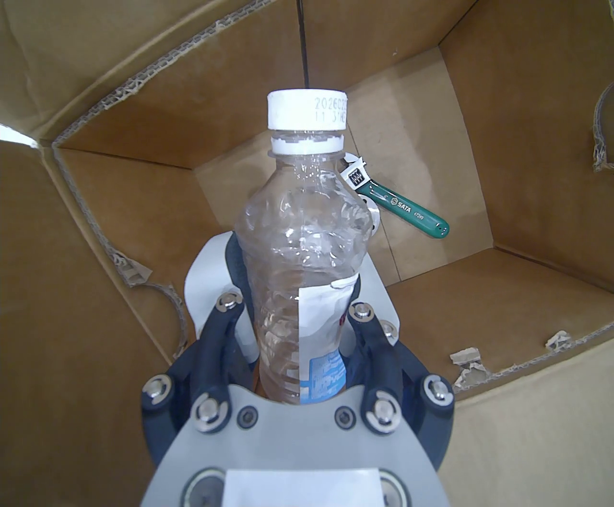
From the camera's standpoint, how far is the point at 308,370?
0.121 m

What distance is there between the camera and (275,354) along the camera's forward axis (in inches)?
4.67

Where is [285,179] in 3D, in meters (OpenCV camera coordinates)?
(-0.005, -0.031, 0.092)

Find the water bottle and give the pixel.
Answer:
(302, 250)

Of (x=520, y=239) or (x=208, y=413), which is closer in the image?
(x=208, y=413)

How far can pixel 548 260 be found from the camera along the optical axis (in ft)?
0.629

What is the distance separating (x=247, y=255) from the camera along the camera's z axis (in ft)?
0.321

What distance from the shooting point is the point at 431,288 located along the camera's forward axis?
24.4 cm

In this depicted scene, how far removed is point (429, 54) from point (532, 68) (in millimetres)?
113

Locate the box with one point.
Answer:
[97,239]

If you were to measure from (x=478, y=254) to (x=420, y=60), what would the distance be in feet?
0.724

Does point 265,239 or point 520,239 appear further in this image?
point 520,239

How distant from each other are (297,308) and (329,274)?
21mm

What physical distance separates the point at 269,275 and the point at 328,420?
5.3cm

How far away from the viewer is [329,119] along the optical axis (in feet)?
0.273

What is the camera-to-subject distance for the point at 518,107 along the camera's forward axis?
16.7 centimetres

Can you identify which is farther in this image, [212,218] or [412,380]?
[212,218]

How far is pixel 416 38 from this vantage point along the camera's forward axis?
0.189m

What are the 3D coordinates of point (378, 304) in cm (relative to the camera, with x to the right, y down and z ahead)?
(3.4, 2.0, 9.6)
